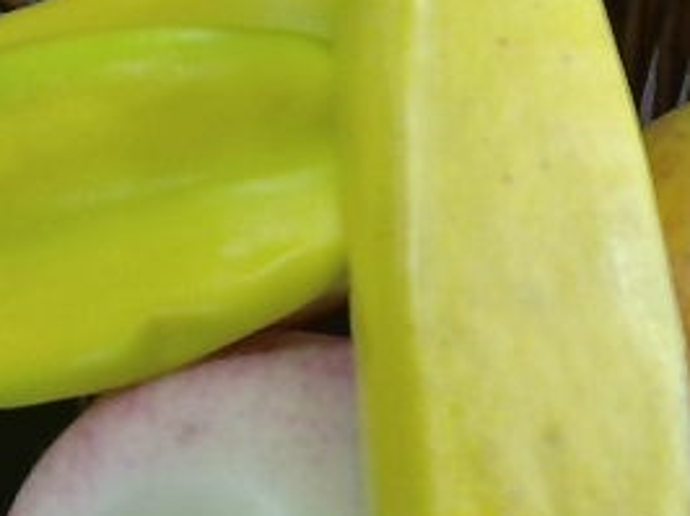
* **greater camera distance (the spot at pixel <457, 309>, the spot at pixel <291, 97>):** The spot at pixel <291, 97>.
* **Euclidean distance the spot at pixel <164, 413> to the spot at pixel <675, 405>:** 7 cm.
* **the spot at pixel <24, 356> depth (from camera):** 17 cm.
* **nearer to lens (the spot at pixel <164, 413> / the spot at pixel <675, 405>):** The spot at pixel <675, 405>.
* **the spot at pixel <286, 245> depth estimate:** 16 cm.
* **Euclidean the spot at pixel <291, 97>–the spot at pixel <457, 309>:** 5 cm.
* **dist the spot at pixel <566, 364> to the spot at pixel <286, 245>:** 5 cm.
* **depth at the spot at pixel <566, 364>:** 12 cm.
